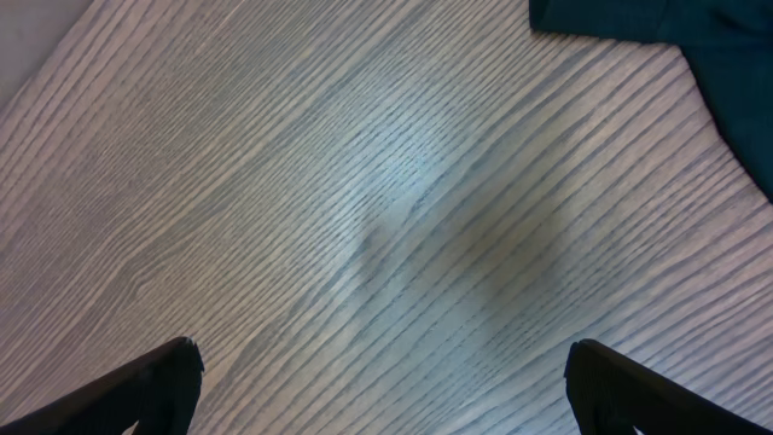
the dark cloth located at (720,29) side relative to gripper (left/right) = right
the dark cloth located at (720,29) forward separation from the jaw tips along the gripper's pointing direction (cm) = 16.0
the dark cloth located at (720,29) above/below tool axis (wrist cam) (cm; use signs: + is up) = +7.5
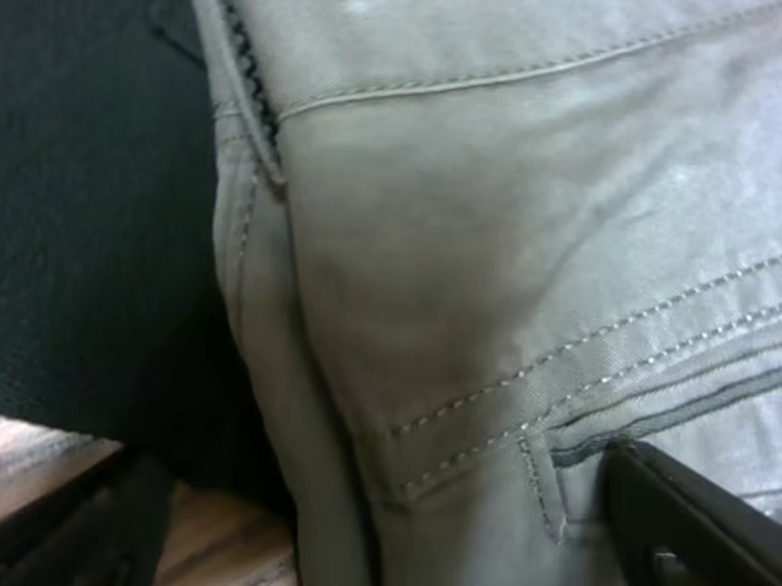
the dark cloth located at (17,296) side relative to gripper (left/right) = left
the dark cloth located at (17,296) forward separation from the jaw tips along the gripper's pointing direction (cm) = 1.3
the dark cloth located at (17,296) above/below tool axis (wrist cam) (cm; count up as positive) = +2.5
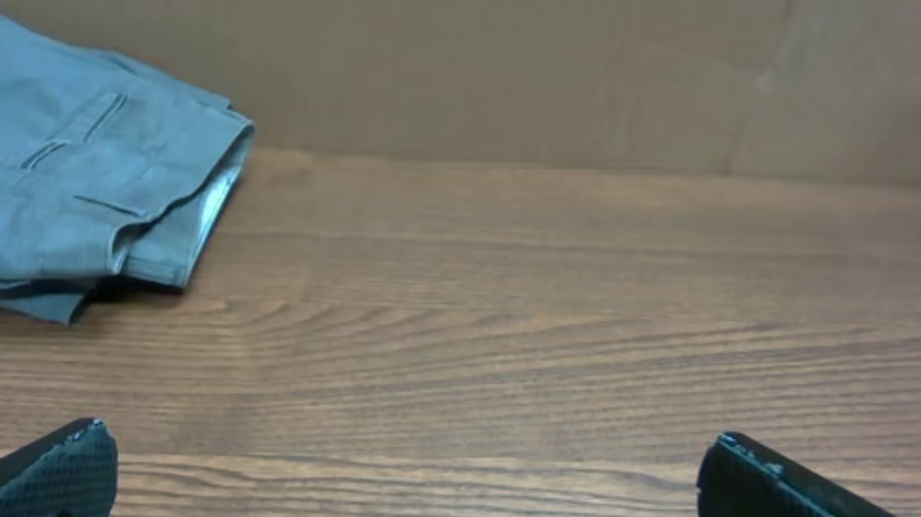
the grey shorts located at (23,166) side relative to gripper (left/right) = left
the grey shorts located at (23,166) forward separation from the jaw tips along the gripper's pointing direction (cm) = 30.6
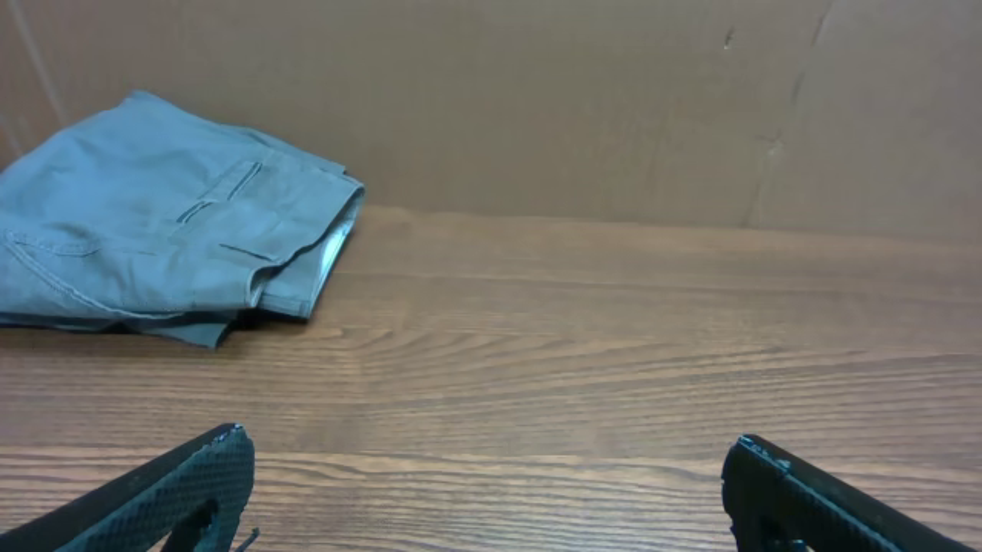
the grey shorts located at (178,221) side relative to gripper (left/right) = left
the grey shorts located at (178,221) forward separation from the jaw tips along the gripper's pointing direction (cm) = 30.4
